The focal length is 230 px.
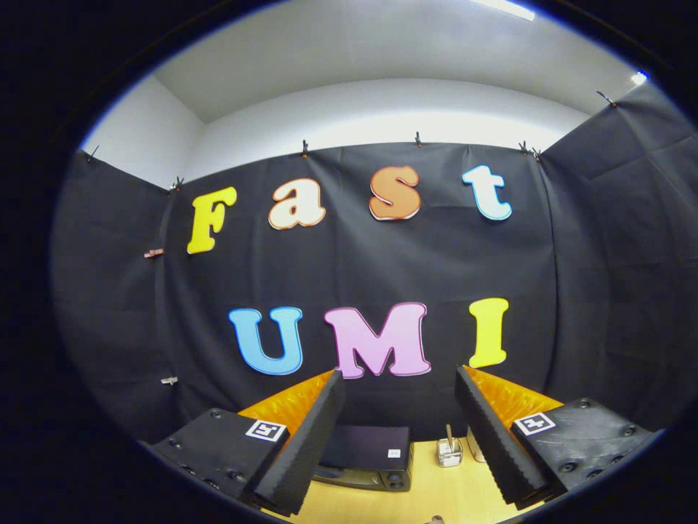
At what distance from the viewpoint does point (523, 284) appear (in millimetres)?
740

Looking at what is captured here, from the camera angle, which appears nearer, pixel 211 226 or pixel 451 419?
pixel 451 419

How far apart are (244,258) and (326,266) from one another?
37.7 cm

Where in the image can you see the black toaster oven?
(366, 457)

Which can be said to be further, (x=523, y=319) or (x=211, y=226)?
(x=211, y=226)

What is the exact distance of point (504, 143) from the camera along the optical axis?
0.913 m

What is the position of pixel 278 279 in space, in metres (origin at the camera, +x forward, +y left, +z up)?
(0.904, 0.283, -0.079)

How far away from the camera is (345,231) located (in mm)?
881

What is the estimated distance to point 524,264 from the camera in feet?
2.471

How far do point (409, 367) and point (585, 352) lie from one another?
31.30 inches

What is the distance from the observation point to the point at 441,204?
0.853 m

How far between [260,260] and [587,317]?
140.4cm

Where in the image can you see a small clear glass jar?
(448, 451)

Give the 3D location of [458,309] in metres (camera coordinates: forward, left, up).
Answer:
(0.772, -0.393, -0.202)

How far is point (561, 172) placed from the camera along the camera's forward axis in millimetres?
678

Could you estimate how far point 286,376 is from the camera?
0.833 metres

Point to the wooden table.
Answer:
[436,499]

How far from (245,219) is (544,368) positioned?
154.9 cm

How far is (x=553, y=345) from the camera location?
2.170ft
